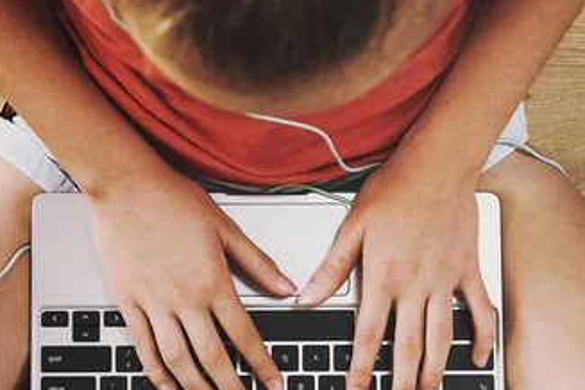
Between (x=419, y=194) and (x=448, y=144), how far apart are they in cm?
4

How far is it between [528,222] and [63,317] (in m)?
0.35

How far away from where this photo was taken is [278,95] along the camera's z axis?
1.38 ft

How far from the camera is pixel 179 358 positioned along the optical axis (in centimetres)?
67

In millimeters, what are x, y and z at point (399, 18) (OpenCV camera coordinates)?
(44, -72, 400)

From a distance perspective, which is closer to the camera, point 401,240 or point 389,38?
point 389,38

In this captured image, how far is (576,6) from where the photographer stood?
2.20 ft

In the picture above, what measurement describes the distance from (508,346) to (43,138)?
1.21 ft

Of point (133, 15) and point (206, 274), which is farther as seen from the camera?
point (206, 274)

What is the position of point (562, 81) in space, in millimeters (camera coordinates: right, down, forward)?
(258, -108, 932)

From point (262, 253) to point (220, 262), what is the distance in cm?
3

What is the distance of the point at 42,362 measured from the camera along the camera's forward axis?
0.68 metres

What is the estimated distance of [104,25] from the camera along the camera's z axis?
0.60m

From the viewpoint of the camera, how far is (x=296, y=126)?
683mm

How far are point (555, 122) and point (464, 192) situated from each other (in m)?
0.28

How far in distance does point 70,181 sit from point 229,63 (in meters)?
0.38

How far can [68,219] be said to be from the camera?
701 millimetres

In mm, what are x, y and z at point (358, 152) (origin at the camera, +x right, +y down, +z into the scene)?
(50, -32, 737)

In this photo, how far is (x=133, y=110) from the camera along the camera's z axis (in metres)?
0.71

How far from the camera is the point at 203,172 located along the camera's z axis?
2.45ft

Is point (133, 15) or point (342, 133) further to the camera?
point (342, 133)
